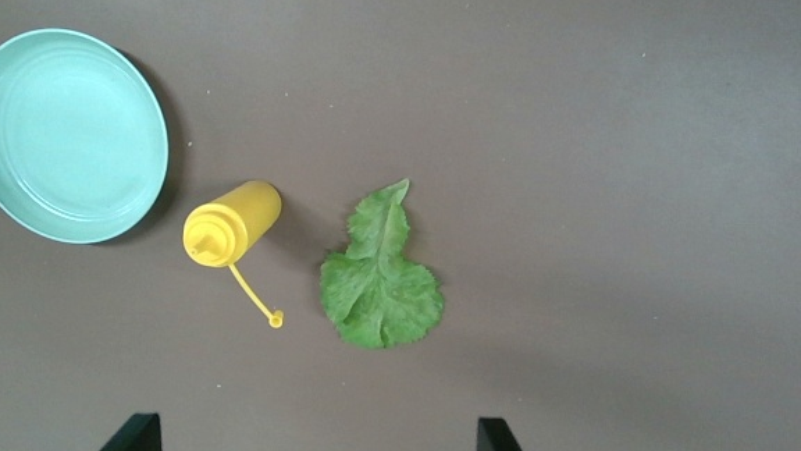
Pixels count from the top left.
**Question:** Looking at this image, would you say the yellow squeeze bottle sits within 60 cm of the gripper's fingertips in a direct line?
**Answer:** Yes.

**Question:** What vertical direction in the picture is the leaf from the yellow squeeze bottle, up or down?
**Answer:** Down.

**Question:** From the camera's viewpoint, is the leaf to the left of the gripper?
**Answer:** No.

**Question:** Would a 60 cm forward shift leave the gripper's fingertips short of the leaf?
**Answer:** No.

